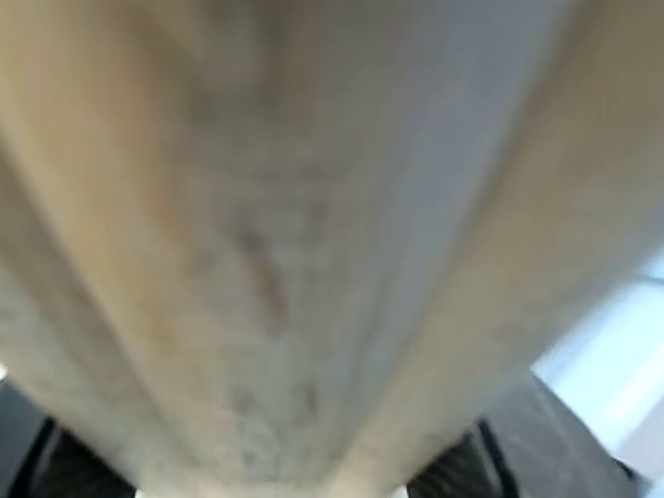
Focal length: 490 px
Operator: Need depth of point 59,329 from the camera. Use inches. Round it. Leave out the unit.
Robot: 2
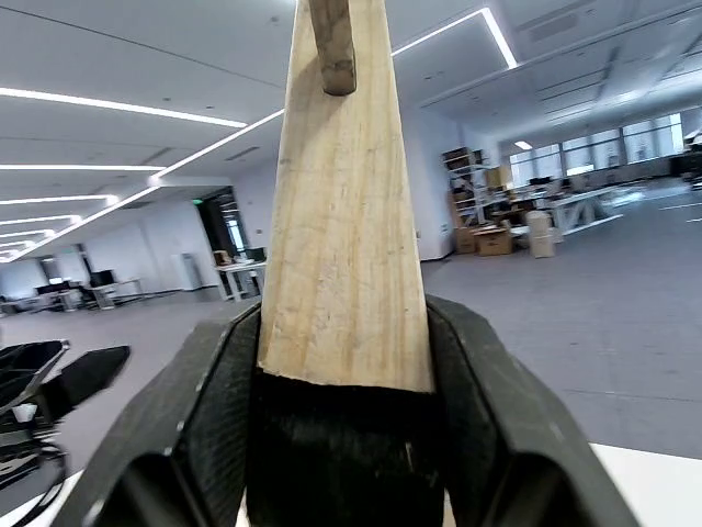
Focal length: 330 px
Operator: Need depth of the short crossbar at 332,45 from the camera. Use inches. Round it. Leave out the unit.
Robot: 4
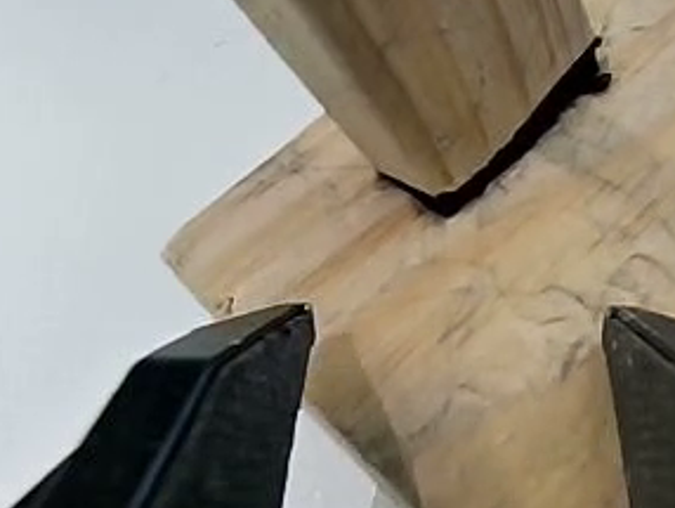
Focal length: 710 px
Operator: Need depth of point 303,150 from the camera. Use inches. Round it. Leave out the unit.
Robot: 6
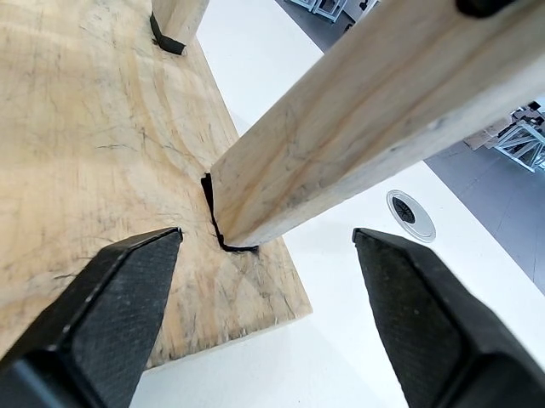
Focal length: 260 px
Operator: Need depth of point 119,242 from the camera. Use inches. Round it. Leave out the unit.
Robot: 3
